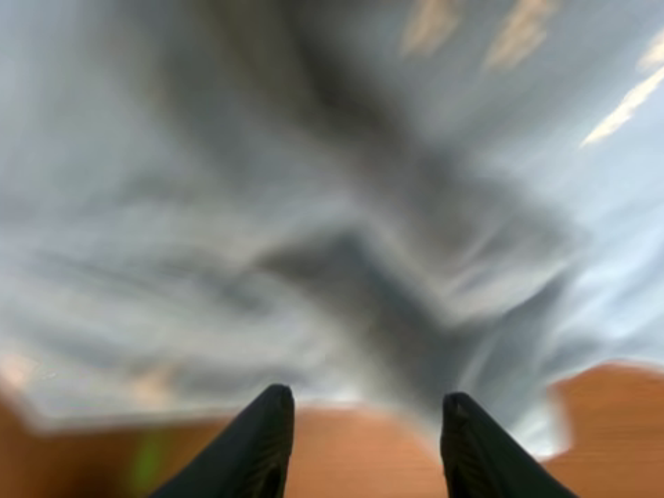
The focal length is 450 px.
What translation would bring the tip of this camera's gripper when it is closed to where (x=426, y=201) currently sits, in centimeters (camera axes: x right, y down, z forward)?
(1.9, -4.7, 3.0)

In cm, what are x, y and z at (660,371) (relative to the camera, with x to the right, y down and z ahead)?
(12.8, 4.8, 16.3)

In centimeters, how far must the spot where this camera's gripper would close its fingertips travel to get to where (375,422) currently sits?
11.1

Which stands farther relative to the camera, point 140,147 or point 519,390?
point 519,390

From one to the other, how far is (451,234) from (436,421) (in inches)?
3.99

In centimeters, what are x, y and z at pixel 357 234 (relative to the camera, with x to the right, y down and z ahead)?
(0.8, -0.4, 13.4)

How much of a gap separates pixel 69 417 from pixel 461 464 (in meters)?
0.20

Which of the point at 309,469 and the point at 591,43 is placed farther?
the point at 309,469

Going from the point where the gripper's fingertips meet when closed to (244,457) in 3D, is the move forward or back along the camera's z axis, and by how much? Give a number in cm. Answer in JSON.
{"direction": "back", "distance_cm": 3.0}

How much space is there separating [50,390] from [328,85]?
0.18 meters

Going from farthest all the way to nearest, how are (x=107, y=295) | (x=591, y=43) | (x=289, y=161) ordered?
(x=107, y=295)
(x=289, y=161)
(x=591, y=43)

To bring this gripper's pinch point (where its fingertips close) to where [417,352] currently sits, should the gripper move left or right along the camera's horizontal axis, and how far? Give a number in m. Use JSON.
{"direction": "right", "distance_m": 0.024}

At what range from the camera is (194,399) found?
19.5 centimetres

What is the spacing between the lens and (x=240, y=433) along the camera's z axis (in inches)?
2.86

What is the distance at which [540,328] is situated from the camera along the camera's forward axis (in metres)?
0.15

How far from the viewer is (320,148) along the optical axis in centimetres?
11.8

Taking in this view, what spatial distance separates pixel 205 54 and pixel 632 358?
175mm

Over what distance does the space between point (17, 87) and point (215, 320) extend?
8.7cm

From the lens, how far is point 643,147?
10.9 centimetres

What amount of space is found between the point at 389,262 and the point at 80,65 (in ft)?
0.31

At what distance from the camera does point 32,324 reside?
171 mm

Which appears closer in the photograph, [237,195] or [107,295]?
[237,195]

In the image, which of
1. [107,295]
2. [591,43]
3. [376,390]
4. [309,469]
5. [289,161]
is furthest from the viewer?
[309,469]

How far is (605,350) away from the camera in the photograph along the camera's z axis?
0.517ft

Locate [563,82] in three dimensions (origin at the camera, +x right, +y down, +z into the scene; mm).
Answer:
(55, -40, 102)

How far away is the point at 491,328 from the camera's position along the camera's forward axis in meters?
0.15

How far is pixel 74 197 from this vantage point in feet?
0.44
